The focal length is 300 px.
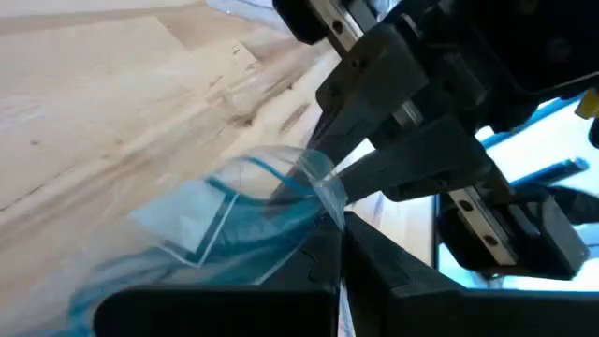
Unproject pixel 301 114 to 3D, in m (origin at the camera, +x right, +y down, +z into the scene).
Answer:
(0.000, -0.067, 0.357)

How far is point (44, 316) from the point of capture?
13.2cm

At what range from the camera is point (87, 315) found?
0.140 meters

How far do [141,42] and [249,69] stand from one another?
0.368 ft

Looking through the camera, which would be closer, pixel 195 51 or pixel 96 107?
pixel 96 107

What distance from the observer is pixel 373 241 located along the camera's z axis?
0.077 meters

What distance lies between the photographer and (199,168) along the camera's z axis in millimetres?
224

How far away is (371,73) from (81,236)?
162mm

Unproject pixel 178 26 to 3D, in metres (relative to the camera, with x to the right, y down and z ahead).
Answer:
(-0.118, -0.138, 0.286)

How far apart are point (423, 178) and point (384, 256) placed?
71 mm

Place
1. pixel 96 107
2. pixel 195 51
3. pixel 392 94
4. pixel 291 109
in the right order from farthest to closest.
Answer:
pixel 291 109
pixel 195 51
pixel 96 107
pixel 392 94

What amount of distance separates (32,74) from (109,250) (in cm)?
11.6

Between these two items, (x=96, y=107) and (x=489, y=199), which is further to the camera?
(x=96, y=107)

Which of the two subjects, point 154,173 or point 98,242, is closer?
point 98,242

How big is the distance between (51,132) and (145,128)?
53 mm

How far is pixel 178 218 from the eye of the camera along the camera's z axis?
0.605 ft

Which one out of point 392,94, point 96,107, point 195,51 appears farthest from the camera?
point 195,51

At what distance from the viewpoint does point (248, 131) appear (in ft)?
0.918

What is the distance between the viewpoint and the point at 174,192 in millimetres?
201

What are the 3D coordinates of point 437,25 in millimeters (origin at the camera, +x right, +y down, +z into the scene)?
(54, -58, 119)

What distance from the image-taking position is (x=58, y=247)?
0.146 metres

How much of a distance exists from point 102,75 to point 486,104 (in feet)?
0.762

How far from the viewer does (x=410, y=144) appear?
11.7 centimetres
